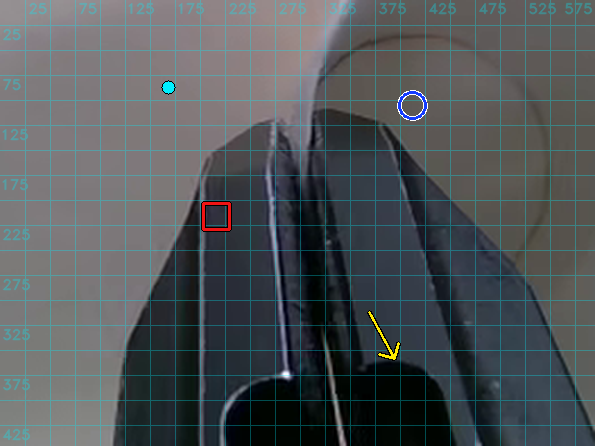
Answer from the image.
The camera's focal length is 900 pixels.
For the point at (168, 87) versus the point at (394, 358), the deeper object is the point at (168, 87).
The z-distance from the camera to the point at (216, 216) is 7.6 centimeters.
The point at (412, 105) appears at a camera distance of 15.0 centimeters.
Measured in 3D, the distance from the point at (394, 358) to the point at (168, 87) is 10.3 centimeters.
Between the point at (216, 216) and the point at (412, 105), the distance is 8.1 centimeters.
